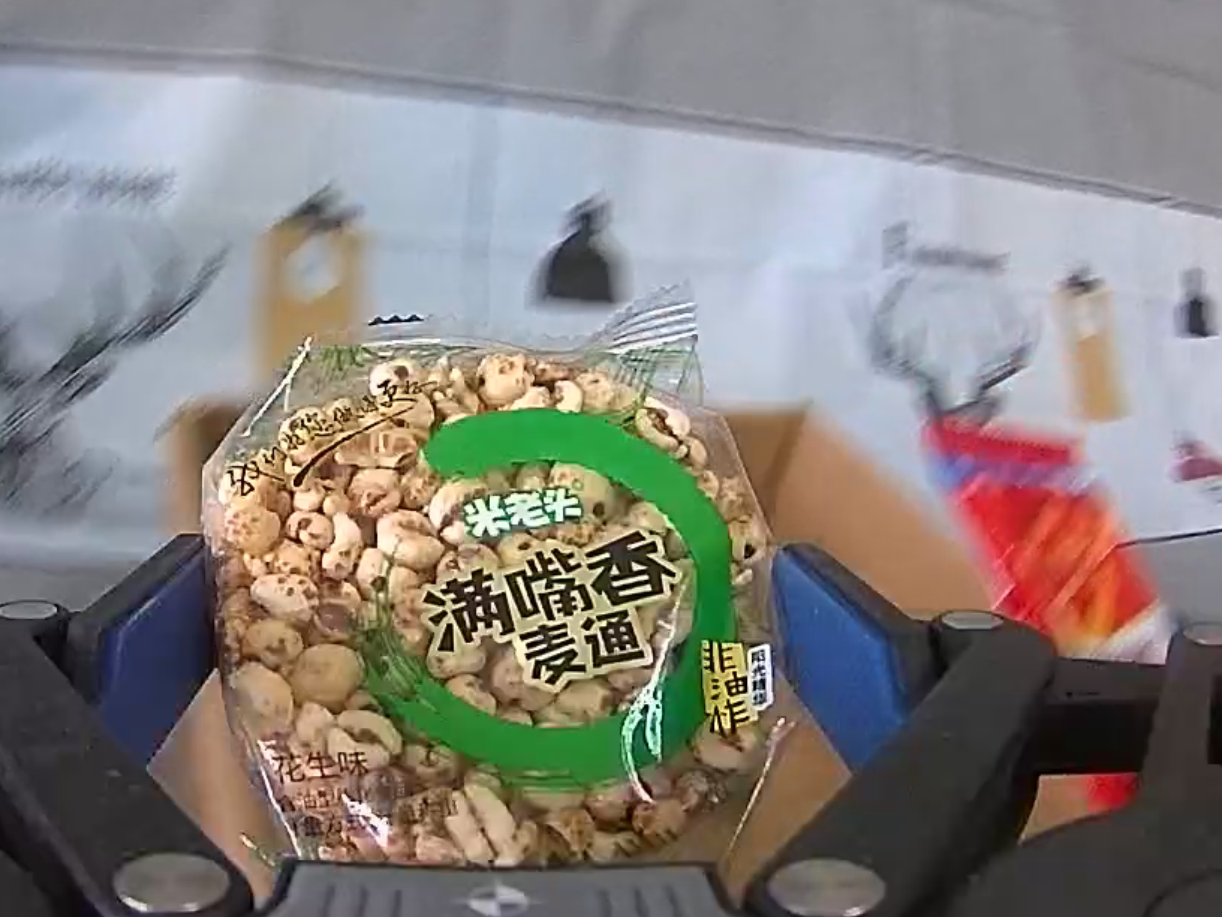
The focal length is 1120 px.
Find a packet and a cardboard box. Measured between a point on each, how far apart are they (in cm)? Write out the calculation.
Packet: at (490, 571), depth ≈ 12.4 cm
Cardboard box: at (815, 483), depth ≈ 48.6 cm
Gap in the image plane ≈ 15.2 cm
Depth gap = 48.6 − 12.4 = 36.2 cm
Total distance = √(gap in the image plane² + depth gap²) = √(15.2² + 36.2²) = 39.3 cm
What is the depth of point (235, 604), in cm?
12.2
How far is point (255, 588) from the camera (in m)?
0.122
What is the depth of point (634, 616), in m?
0.123
